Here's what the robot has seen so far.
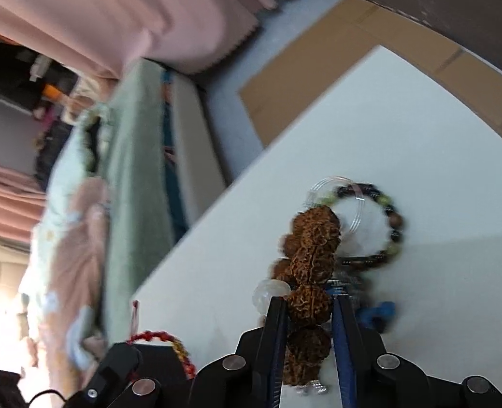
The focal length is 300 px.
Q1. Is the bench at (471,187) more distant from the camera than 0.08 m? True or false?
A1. True.

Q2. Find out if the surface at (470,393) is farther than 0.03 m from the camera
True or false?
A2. True.

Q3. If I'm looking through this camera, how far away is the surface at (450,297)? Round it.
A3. ~0.12 m.

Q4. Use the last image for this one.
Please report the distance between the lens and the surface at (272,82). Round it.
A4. ~1.10 m.

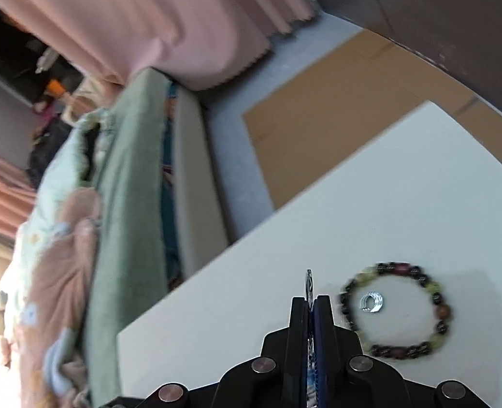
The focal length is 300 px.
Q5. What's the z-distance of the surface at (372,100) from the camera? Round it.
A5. ~0.81 m.

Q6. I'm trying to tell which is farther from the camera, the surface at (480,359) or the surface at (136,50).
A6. The surface at (136,50).

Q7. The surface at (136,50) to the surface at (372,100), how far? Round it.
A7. ~1.10 m.

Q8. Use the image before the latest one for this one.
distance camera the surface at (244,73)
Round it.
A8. ~1.28 m.

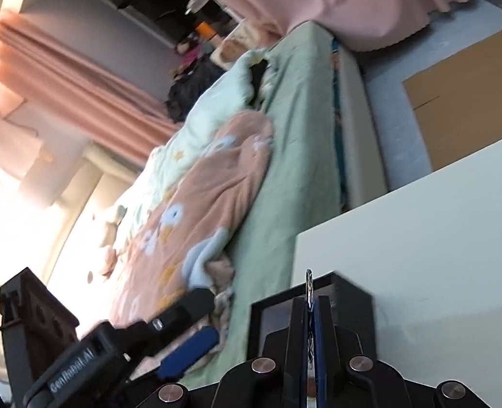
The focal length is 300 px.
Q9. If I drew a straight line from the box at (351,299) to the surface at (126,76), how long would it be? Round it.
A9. ~2.19 m.

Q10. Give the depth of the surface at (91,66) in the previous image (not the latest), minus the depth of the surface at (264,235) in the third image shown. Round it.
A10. 0.74 m.

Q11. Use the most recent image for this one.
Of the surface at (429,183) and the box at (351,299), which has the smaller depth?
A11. The box at (351,299).

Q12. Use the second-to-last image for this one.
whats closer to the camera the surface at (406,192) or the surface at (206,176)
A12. The surface at (406,192).

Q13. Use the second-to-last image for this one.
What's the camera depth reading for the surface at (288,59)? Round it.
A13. ~1.27 m.

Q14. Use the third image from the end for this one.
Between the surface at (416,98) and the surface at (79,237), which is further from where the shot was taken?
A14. The surface at (79,237).

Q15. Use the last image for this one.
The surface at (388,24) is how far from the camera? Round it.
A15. ~1.08 m.

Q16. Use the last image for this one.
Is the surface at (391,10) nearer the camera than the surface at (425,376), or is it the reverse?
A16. The surface at (425,376).

